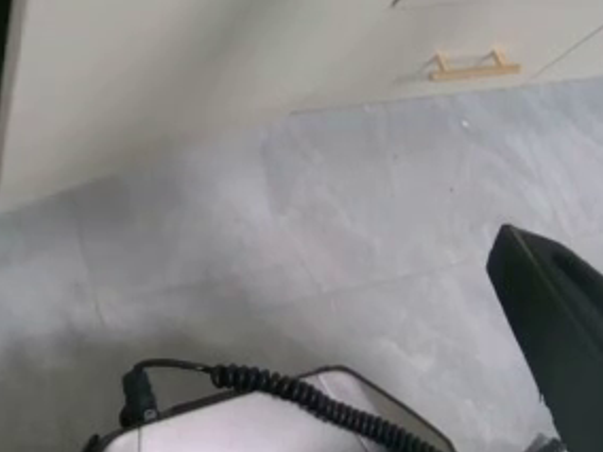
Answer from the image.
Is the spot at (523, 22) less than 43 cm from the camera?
No

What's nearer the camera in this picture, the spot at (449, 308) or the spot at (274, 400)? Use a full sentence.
Between the spot at (449, 308) and the spot at (274, 400), the one more in the foreground is the spot at (274, 400).

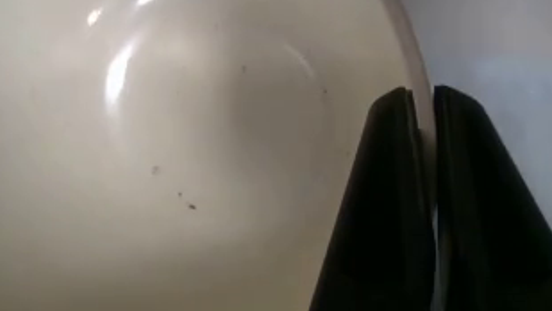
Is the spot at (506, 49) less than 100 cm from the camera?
Yes

